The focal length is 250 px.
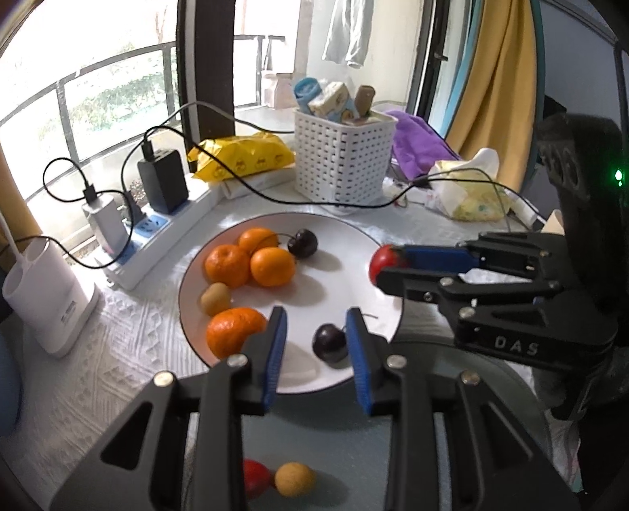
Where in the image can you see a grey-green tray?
[336, 445]

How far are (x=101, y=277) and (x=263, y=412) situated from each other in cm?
26.6

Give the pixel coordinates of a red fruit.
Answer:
(255, 477)

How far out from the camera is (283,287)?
21.3cm

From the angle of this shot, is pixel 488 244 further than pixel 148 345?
No

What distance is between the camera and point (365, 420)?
141 millimetres

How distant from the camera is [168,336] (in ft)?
0.575

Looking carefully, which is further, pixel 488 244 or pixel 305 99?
pixel 305 99

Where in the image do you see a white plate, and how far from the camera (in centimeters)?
(356, 243), 23.3 centimeters

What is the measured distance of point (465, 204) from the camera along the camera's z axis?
29.1 centimetres

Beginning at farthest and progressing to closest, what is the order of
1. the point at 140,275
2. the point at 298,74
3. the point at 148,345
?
the point at 298,74 > the point at 140,275 > the point at 148,345

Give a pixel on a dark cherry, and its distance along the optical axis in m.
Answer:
(302, 243), 0.224 m

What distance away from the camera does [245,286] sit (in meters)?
0.210

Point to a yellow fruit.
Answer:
[295,480]

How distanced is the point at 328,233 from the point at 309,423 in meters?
0.174

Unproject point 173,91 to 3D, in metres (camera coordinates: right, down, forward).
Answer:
(-0.969, -1.124, 1.216)

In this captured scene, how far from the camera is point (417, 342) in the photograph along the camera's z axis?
0.186 meters

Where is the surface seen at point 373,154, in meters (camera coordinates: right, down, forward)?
(0.069, -0.117, 0.266)

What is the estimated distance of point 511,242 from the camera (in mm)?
136

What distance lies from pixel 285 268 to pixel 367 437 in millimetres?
144

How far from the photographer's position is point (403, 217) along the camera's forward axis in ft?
1.008

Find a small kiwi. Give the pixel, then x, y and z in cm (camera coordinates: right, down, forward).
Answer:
(215, 297), at (-7.5, 3.2, 17.5)

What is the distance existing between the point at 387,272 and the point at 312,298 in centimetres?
8.0
